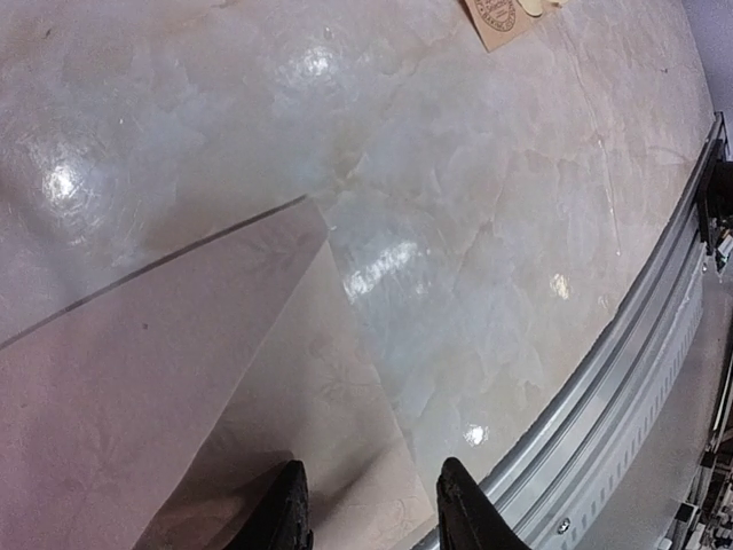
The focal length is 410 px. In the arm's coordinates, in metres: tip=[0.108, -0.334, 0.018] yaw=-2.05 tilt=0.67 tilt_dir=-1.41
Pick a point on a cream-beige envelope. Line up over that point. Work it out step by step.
Cream-beige envelope: pixel (172, 344)
Where the gripper would land: (347, 456)
Offset right in the image ≈ -0.043 m
Offset up in the image ≈ 0.039 m
Image right, in the arm's axes = (cos(yaw), sin(yaw)) = (cos(-2.05), sin(-2.05)) = (-0.461, -0.887)
Image up, in the arm's axes = (-sin(yaw), cos(yaw)) = (0.887, -0.461)
Move = offset right · image right + offset up · image up = -0.043 · (-0.461, -0.887) + 0.039 · (0.887, -0.461) = (0.054, 0.020) m
New position = tip + move = (0.108, -0.334) + (0.054, 0.020) = (0.162, -0.314) m
Distance to move = √(0.054² + 0.020²) = 0.058 m
Lined up before the move (within 0.02 m)? 0.058 ≥ 0.02, so no
